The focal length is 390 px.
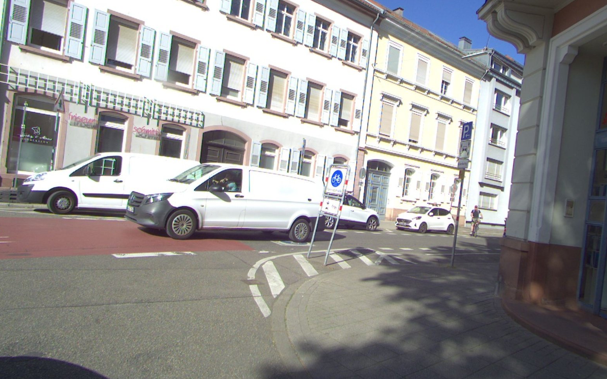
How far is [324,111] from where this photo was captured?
71.2 ft

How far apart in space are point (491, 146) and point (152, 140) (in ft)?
85.0

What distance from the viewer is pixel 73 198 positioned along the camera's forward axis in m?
11.1

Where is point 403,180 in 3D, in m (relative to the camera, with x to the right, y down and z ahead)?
(6.76, -0.61, 25.55)

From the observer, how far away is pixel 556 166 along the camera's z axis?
5115 mm

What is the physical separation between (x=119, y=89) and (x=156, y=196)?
927 cm

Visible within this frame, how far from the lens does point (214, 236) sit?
10214 mm

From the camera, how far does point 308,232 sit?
1125 cm

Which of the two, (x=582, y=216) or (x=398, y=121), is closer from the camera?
(x=582, y=216)

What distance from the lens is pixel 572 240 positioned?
5151 mm

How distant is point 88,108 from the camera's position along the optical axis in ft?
51.1

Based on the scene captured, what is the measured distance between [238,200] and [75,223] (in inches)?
149

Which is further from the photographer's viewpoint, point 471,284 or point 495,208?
point 495,208

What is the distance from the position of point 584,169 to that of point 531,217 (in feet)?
3.10

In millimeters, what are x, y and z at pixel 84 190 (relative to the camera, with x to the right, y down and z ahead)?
(-6005, 28, 11105)

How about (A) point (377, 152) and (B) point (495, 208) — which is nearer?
(A) point (377, 152)

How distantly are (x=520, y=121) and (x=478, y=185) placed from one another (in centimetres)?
2691

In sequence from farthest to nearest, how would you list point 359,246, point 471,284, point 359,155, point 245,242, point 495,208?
point 495,208 → point 359,155 → point 359,246 → point 245,242 → point 471,284

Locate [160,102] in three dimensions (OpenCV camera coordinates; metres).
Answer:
(-6.08, -3.56, 17.00)

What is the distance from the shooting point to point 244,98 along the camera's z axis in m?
19.1

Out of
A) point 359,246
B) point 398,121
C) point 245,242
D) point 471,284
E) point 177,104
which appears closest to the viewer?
point 471,284

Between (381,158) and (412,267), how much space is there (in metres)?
16.5

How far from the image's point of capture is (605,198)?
192 inches
